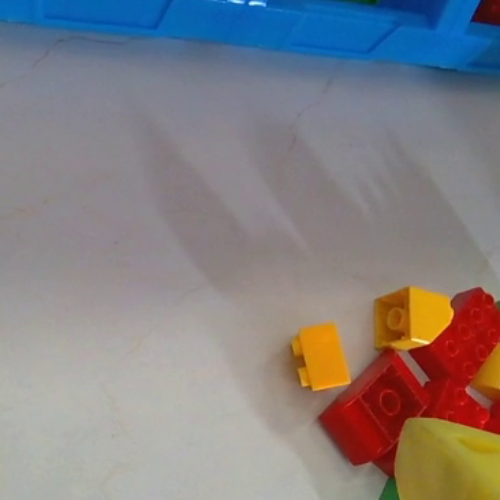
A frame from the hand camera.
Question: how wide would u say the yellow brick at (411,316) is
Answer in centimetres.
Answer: 4

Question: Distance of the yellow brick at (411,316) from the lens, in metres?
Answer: 0.29

